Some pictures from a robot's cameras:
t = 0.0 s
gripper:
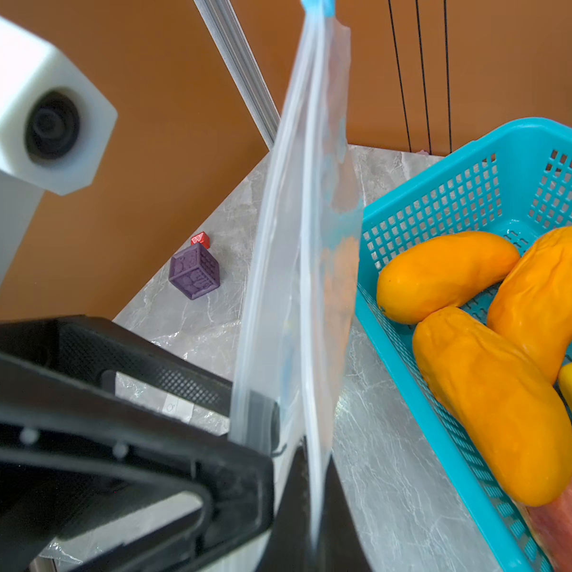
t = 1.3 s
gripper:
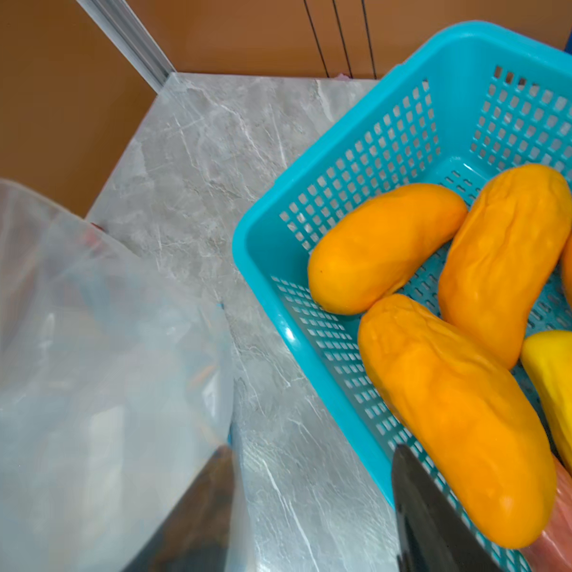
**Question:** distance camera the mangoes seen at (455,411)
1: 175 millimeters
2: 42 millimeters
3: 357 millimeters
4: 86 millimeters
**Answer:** 1

